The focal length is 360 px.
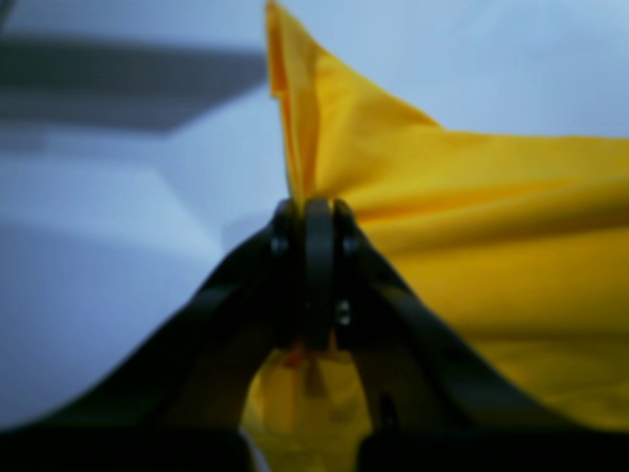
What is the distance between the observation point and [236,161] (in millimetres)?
262

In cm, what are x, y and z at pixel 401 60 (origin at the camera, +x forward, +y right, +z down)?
(26.0, 6.3, -12.7)

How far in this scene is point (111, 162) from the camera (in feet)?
0.943

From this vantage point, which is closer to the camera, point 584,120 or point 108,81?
point 584,120

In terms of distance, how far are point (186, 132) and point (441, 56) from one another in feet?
0.652

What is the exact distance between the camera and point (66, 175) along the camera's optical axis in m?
0.294

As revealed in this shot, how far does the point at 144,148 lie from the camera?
0.285m

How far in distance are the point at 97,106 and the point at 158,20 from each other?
0.100 meters

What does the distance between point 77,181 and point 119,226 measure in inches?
2.60

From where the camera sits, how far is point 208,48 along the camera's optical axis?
0.306 metres

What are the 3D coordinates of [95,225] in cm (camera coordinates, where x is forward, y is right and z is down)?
(27.0, -16.8, -0.8)

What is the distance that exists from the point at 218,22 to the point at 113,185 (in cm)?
16.9

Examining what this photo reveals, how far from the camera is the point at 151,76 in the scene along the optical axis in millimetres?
310

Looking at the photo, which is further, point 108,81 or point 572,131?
point 108,81

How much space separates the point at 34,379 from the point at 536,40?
0.411 meters

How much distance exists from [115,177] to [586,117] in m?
0.331

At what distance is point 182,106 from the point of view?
0.292 metres

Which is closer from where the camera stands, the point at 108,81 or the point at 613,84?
the point at 613,84

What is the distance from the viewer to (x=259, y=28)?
302 mm

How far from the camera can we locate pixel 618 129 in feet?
0.694

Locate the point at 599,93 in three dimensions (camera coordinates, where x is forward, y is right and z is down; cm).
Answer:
(22.1, 17.6, -8.8)
